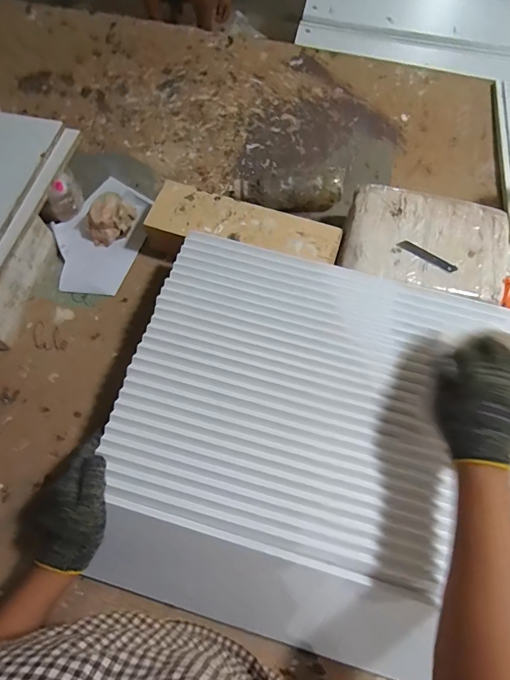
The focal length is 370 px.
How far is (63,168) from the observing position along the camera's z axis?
68.1cm

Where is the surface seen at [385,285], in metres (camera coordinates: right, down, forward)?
(0.204, -0.084, 0.597)

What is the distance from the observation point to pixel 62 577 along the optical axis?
0.404 metres

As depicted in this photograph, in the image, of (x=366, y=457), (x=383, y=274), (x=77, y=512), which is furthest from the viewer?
(x=383, y=274)

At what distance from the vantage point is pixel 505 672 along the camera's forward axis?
30.2 cm

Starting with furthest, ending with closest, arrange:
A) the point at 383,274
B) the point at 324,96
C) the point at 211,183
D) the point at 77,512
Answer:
the point at 324,96 > the point at 211,183 > the point at 383,274 > the point at 77,512

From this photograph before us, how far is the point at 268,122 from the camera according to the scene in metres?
0.828

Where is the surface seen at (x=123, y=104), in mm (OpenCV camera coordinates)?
(-292, -523, 849)

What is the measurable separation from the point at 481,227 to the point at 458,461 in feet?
1.431

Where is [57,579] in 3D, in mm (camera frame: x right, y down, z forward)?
(-220, 266, 401)

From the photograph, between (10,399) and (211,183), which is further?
(211,183)

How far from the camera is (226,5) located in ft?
5.724

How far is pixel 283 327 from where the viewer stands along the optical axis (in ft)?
1.896

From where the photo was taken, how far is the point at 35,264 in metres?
0.652

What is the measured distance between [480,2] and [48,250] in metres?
1.439

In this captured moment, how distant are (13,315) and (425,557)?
2.277ft

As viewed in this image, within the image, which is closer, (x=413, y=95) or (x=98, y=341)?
(x=98, y=341)

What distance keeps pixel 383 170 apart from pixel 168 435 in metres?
0.695

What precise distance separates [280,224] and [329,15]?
897 mm

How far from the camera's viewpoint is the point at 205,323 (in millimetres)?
567

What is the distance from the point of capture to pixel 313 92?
875 millimetres

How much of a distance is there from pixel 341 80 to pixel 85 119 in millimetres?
580

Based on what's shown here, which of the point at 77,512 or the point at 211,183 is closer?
the point at 77,512
